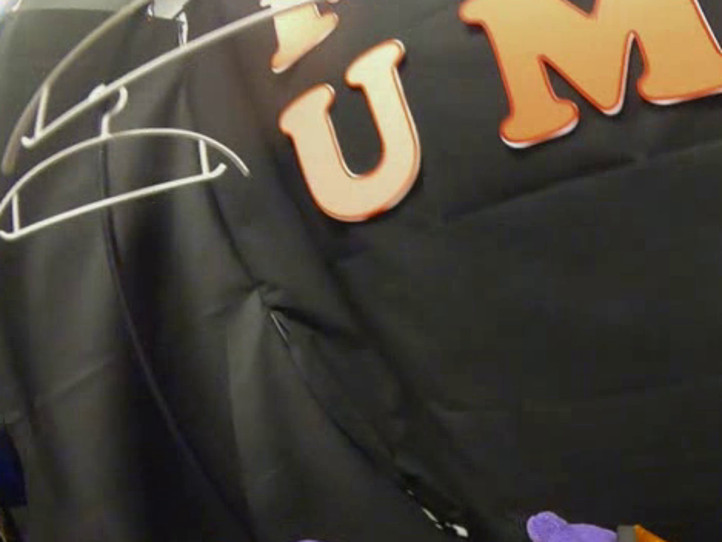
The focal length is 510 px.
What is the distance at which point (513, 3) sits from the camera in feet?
2.194

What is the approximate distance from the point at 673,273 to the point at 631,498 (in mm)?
507

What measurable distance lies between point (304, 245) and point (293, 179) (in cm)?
16.1

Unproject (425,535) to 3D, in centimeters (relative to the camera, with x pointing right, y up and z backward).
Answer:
(9.1, -68.4, -100.1)

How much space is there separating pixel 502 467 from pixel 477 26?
918 millimetres

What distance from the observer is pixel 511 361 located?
2.630 ft

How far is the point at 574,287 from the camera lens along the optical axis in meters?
0.699

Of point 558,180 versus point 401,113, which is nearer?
point 558,180

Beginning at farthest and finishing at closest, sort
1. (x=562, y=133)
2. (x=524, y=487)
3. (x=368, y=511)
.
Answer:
(x=368, y=511) → (x=524, y=487) → (x=562, y=133)

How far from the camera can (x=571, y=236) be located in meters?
0.686

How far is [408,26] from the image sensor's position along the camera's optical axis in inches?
31.18

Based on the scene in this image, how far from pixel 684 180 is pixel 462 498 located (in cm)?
87.4

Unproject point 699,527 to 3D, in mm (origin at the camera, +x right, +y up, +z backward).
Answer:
(592, -567, -649)

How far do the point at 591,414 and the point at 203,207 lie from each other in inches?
39.53

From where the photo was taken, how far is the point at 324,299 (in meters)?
1.088

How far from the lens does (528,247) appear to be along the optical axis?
28.94 inches

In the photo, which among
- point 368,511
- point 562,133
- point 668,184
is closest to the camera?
point 668,184

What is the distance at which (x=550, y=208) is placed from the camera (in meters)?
0.698

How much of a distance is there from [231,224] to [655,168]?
937mm

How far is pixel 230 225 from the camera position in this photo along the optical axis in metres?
1.186

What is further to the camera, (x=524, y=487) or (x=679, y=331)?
(x=524, y=487)

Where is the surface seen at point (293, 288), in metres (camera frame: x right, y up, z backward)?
(-0.156, -0.040, -1.113)
